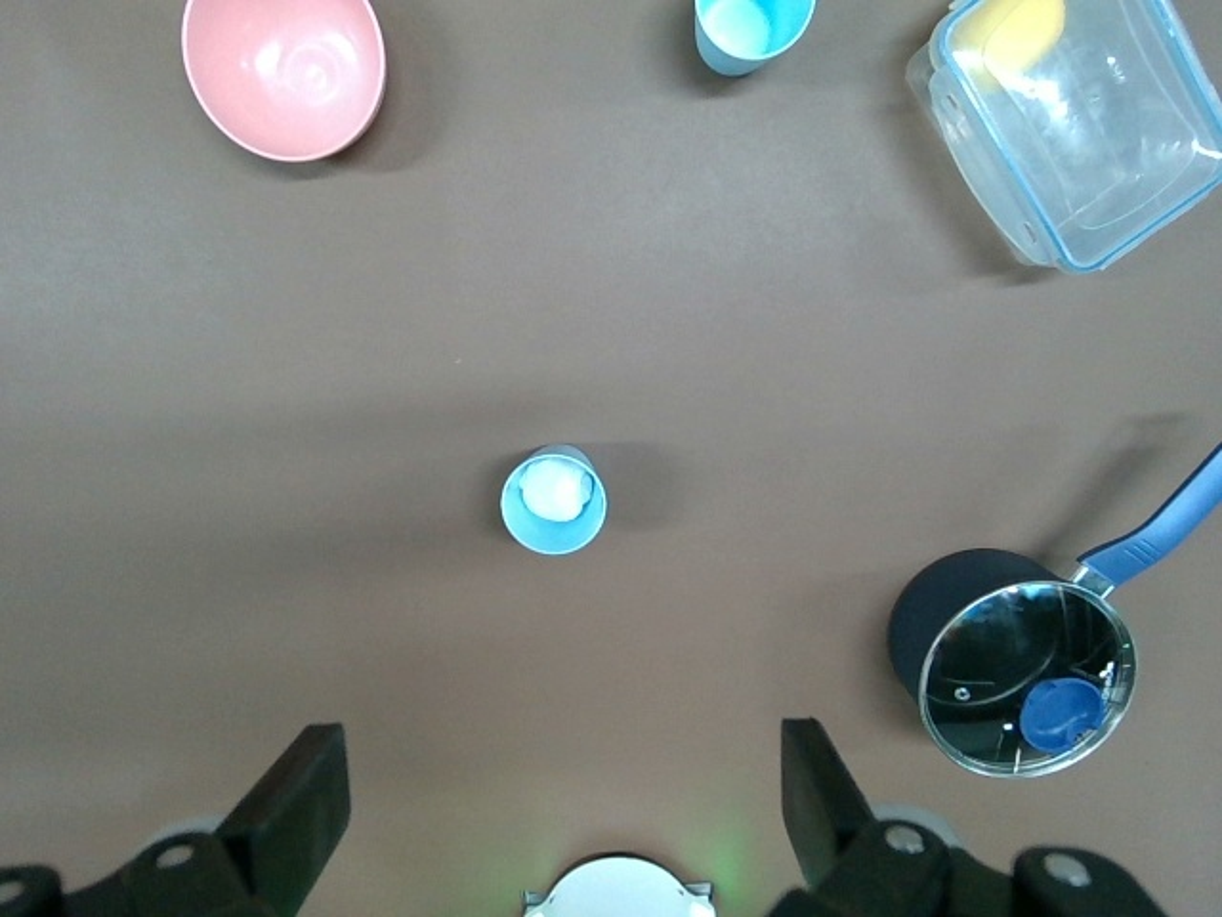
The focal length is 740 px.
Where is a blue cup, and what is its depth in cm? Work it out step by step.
Location: (739, 33)
Endpoints: (695, 38), (797, 38)
Span in pixels = 797 - 695 = 102 px
Physical span ≈ 6.8 cm
Distance from the camera = focal length × physical span / span in pixels = 740 × 6.8 / 102 = 49.3 cm
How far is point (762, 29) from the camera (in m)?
0.532
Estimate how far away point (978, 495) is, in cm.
62.3
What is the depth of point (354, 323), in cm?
58.7
